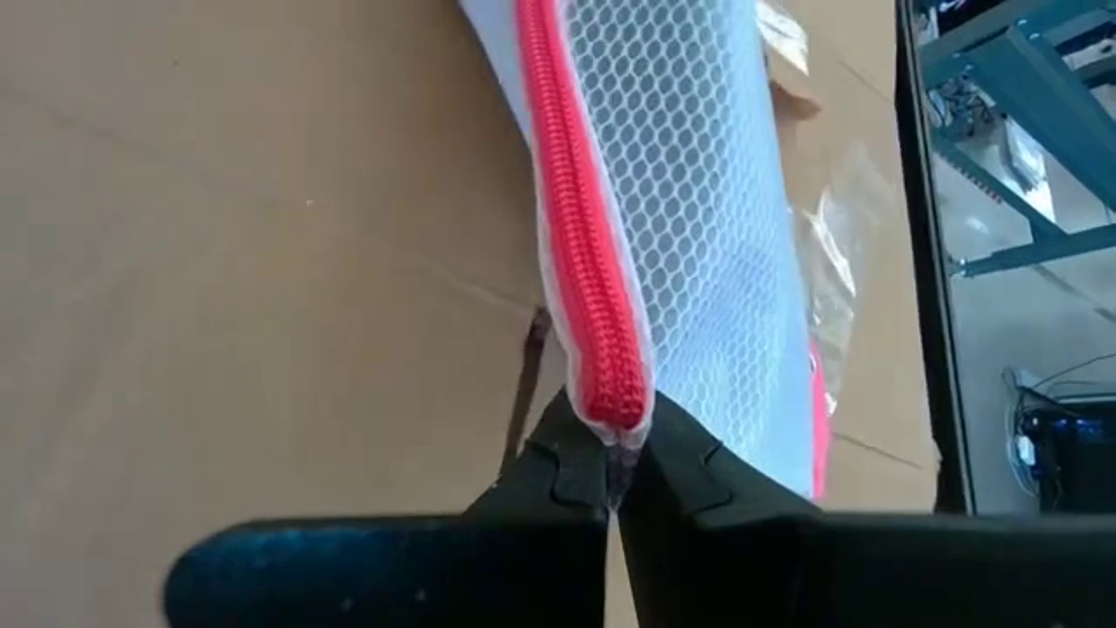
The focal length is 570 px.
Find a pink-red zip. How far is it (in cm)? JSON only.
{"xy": [611, 386], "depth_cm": 8.5}
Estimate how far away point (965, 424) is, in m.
0.355
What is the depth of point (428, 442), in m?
0.180
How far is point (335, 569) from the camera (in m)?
0.036
